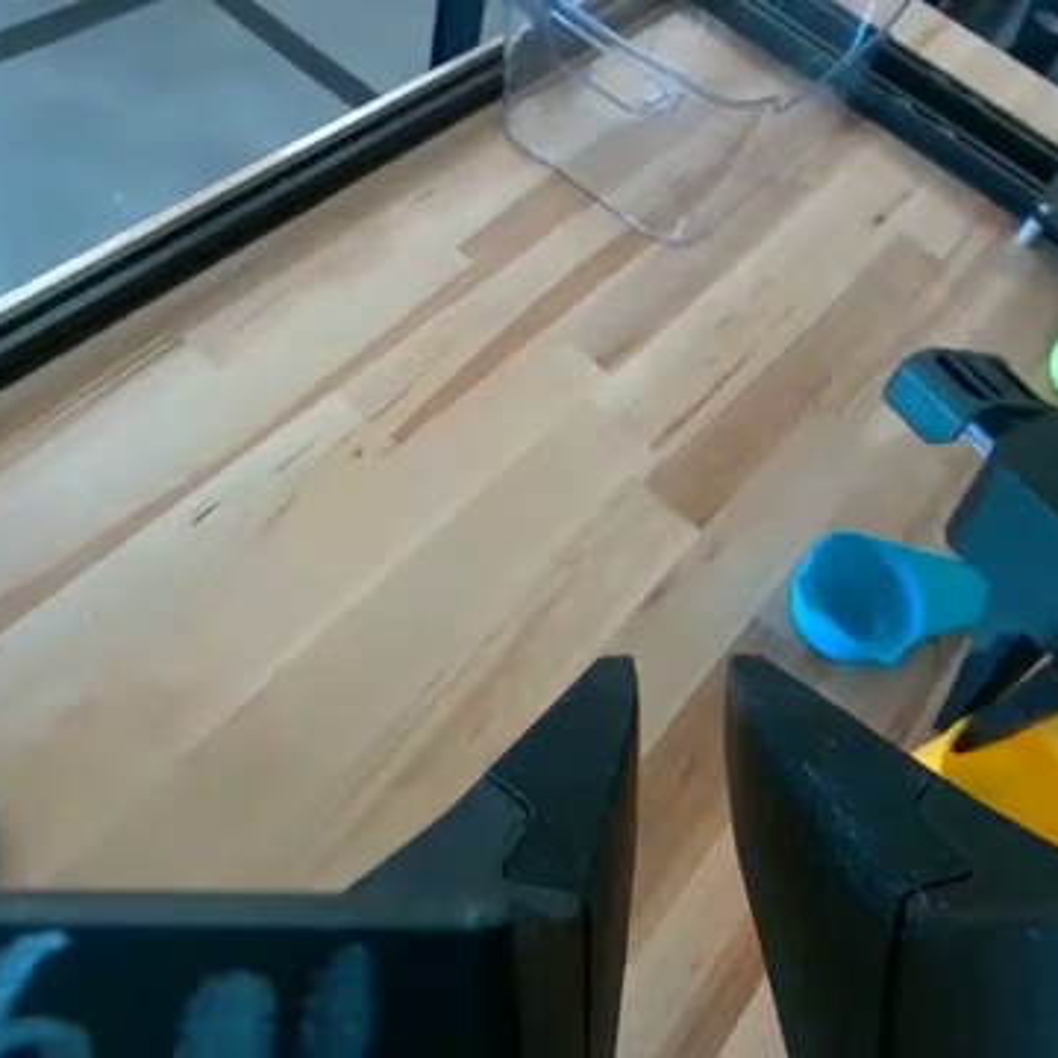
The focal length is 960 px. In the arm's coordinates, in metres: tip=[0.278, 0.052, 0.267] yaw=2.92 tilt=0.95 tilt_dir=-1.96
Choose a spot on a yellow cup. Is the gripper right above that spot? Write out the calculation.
Yellow cup: at (1030, 777)
Going straight down, the gripper lands at: (454, 1015)
Error right in the image ≈ 0.197 m
Error up in the image ≈ 0.076 m
Image right, in the arm's axes = (cos(yaw), sin(yaw)) = (cos(2.92), sin(2.92)) = (-0.976, 0.220)
Image up, in the arm's axes = (-sin(yaw), cos(yaw)) = (-0.220, -0.976)
Move = error right × image right + error up × image up = 0.197 × (-0.976, 0.220) + 0.076 × (-0.220, -0.976) = (-0.209, -0.031) m
Target = tip + move = (0.278, 0.052) + (-0.209, -0.031) = (0.069, 0.021) m
Distance to move = √((-0.209)² + (-0.031)²) = 0.211 m
Lined up (within 0.02 m)? 0.211 ≥ 0.02, so no
